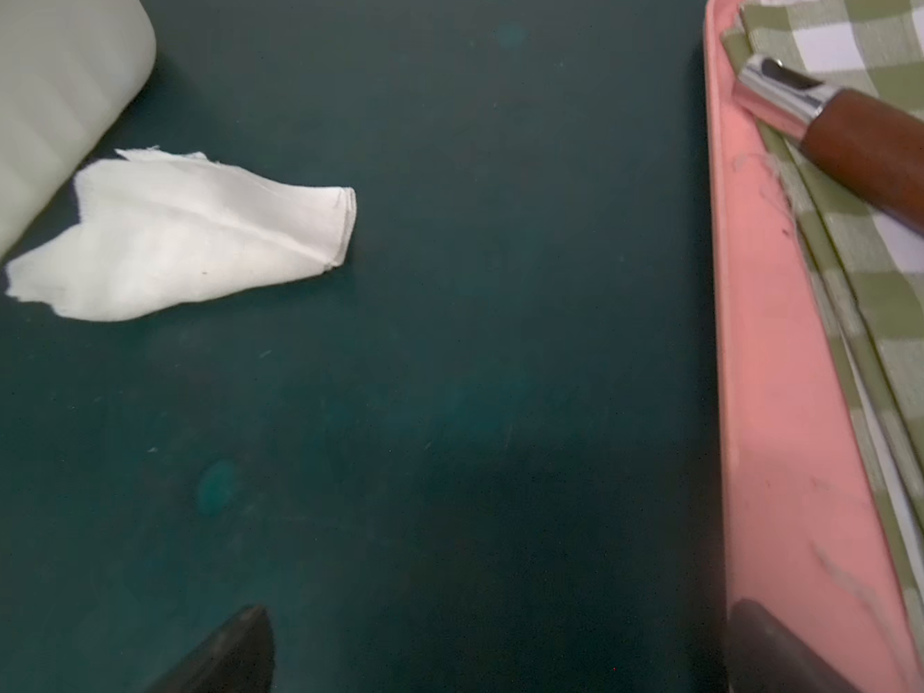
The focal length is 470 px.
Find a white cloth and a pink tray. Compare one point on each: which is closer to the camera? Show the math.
White cloth: pixel (188, 232), depth ~ 16.4 cm
Pink tray: pixel (802, 518), depth ~ 13.6 cm
Comparison: 13.6 < 16.4
Answer: pink tray
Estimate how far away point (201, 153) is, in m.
0.209
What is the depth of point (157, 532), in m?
0.146
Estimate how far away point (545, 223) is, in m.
0.190
